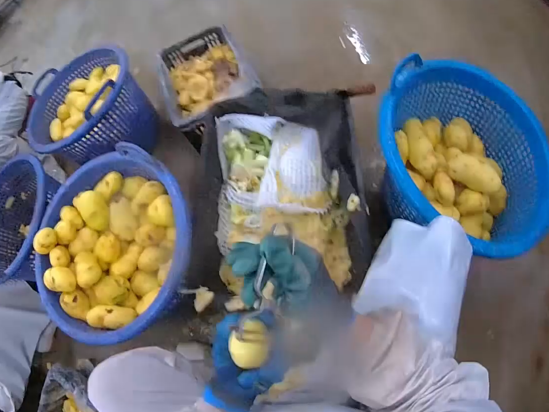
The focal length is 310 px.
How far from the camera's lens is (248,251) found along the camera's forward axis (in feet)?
1.025

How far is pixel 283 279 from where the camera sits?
0.291 meters

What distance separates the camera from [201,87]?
889 millimetres

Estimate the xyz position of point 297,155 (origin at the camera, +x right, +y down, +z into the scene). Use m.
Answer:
(0.053, -0.114, 0.683)

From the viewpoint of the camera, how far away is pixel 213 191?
0.723 m

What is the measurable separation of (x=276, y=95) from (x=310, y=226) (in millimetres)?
322

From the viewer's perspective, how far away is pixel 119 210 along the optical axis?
694 millimetres

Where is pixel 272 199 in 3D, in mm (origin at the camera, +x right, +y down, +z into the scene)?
(-4, -15, 686)

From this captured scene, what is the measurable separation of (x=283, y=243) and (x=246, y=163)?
1.508ft

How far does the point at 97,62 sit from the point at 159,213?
0.748 meters

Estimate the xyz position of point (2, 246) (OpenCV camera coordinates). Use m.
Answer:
(-1.026, 0.141, 0.818)

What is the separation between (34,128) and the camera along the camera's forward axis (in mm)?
810

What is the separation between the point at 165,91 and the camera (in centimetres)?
91.5

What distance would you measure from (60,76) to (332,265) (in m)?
1.135

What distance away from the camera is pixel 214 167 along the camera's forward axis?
72.6cm

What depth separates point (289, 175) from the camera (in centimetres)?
68.2

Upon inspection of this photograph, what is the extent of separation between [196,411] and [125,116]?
0.835 m

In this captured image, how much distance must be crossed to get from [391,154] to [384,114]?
89 mm
